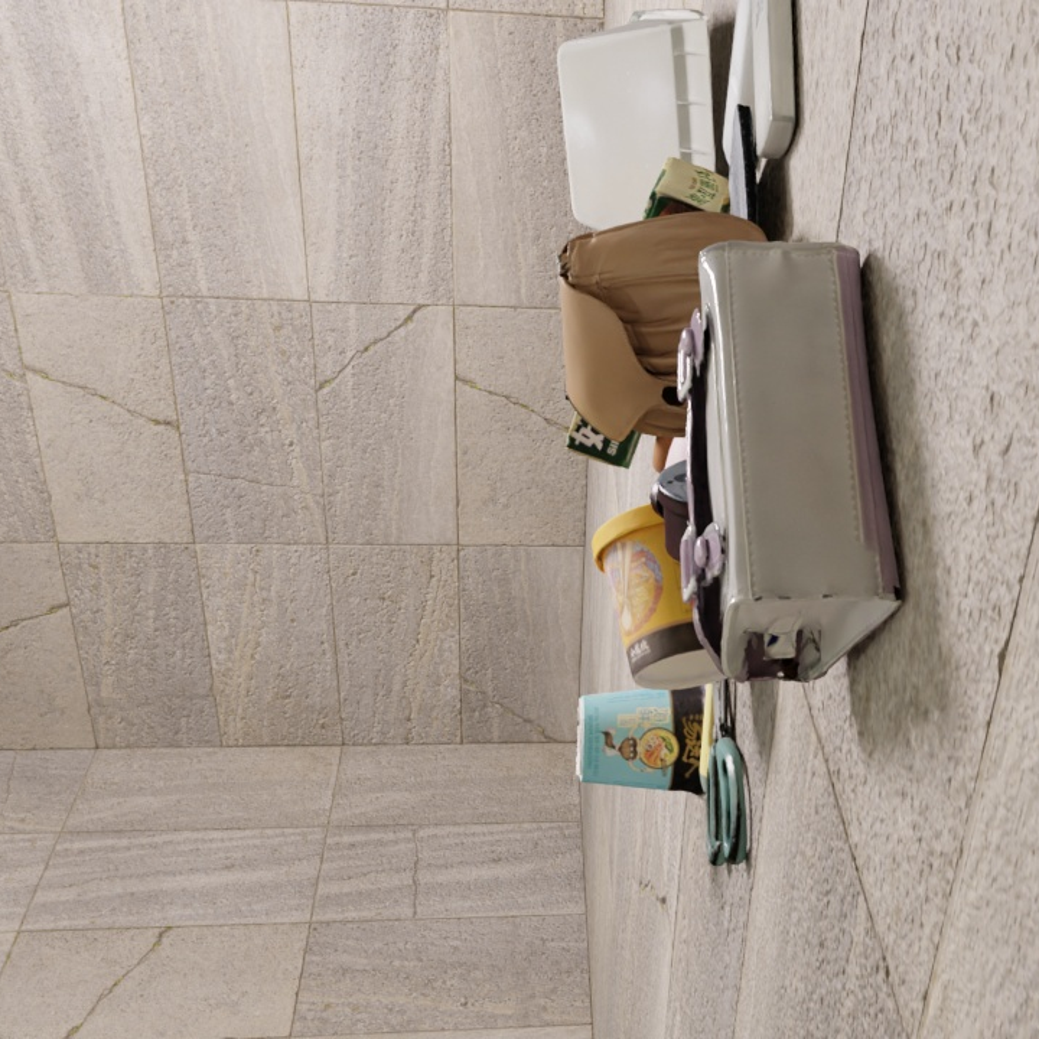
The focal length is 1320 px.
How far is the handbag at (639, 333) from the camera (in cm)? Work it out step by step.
Edge pixels: (662, 214), (662, 438)
Physical size ≈ 15.5 cm
Size in the image = 438 - 214 = 224 px
Distance from the camera = focal length * physical size / size in the image = 1320 * 15.5 / 224 = 91.3 cm
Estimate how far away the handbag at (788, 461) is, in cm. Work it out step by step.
Edge pixels: (791, 241), (788, 681)
Physical size ≈ 23.0 cm
Size in the image = sqrt((791 - 788)^2 + (681 - 241)^2) = 440 px
Distance from the camera = focal length * physical size / size in the image = 1320 * 23.0 / 440 = 69.0 cm
